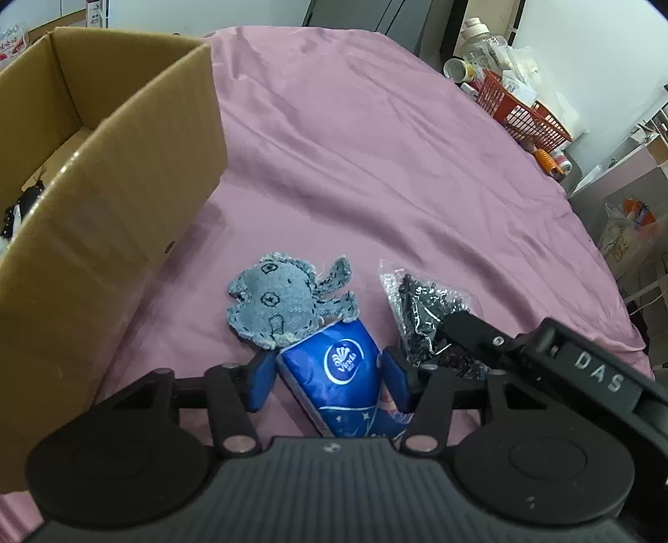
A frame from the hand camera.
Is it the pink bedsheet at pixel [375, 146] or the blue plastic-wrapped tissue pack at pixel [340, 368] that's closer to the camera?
the blue plastic-wrapped tissue pack
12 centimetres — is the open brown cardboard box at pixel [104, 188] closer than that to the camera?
yes
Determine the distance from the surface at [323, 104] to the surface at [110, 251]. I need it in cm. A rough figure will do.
approx. 26 centimetres
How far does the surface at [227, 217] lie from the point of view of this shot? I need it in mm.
approx. 192 millimetres
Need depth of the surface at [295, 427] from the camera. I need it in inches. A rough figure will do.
approx. 6 inches
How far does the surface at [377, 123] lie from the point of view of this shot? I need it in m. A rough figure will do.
approx. 0.29 metres
